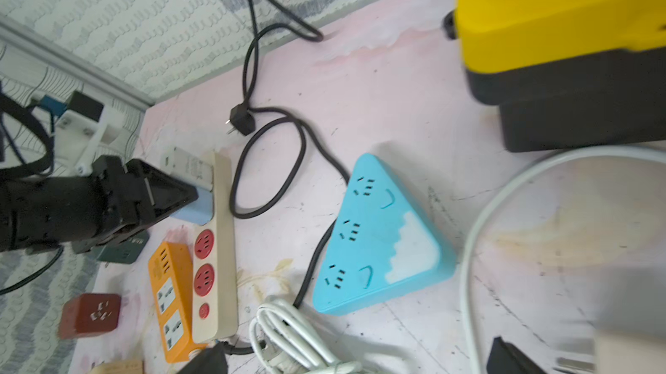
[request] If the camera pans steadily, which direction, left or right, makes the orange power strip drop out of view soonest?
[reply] right
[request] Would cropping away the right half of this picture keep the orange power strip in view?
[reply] yes
